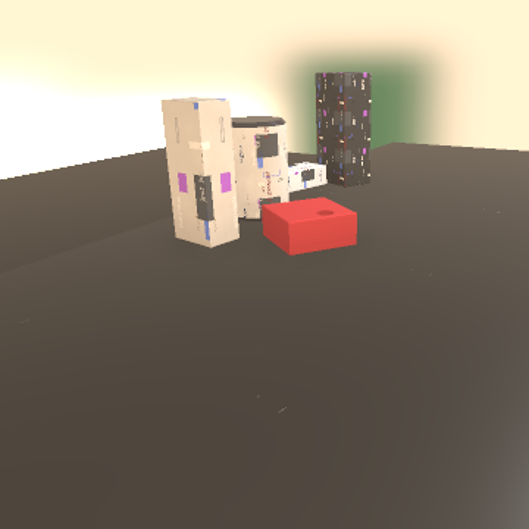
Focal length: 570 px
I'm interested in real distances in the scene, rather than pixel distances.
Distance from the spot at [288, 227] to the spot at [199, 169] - 10.2 centimeters
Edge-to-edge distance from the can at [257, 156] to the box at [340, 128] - 13.4 centimeters
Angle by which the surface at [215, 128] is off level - 90°
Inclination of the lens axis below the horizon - 20°
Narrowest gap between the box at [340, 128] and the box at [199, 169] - 25.2 centimeters
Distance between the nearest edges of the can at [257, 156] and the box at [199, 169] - 4.4 centimeters
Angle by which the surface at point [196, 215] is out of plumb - 0°
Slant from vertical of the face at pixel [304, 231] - 0°
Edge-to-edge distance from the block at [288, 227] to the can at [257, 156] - 4.6 centimeters
